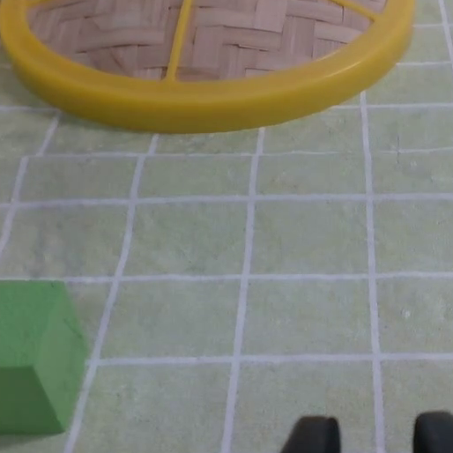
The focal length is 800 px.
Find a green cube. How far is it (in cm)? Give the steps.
Position in the image: (2, 361)
Edges: (3, 281), (3, 434)
Span in the image = 434 - 281 = 153 px
Physical span ≈ 4.7 cm
Distance = focal length * physical span / span in the image = 800 * 4.7 / 153 = 24.6 cm
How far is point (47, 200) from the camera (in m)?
0.33
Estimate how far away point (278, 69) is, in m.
0.38
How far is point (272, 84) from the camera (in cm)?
36.9
